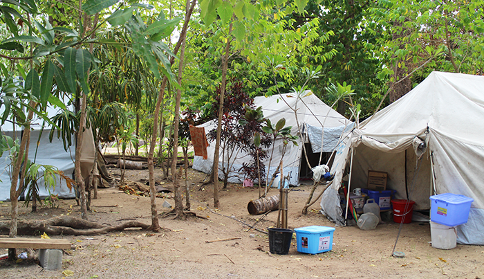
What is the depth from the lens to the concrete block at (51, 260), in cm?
352.1
